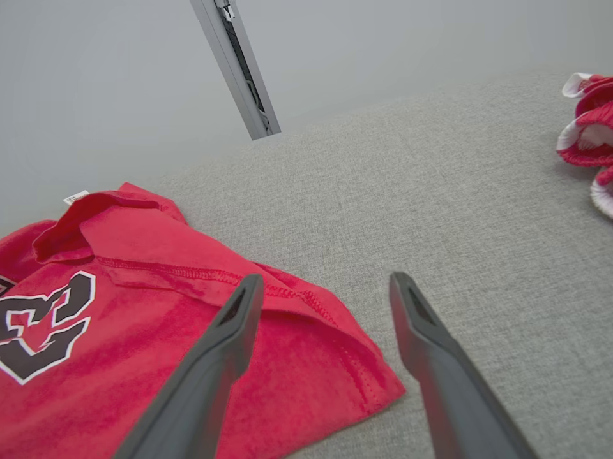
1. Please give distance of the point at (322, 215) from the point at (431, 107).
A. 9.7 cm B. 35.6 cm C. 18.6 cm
C
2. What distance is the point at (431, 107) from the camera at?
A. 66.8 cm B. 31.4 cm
B
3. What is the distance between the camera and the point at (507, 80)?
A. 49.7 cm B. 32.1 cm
B
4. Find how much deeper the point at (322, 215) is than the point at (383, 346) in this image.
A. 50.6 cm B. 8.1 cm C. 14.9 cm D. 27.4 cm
B
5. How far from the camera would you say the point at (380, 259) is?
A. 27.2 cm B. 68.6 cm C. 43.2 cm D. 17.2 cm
D
